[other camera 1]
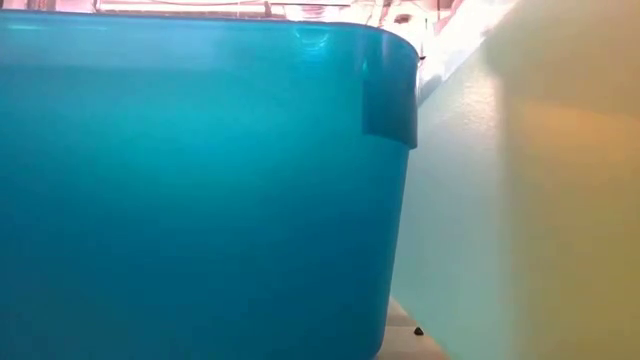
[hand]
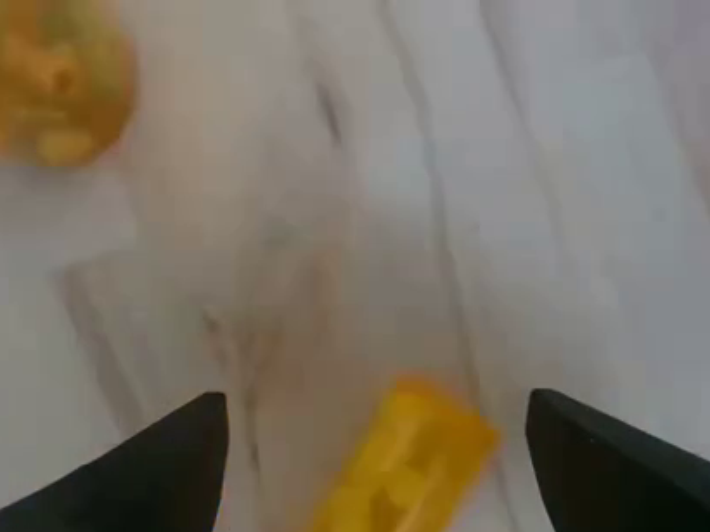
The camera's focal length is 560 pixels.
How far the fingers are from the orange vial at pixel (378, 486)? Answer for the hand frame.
14 mm.

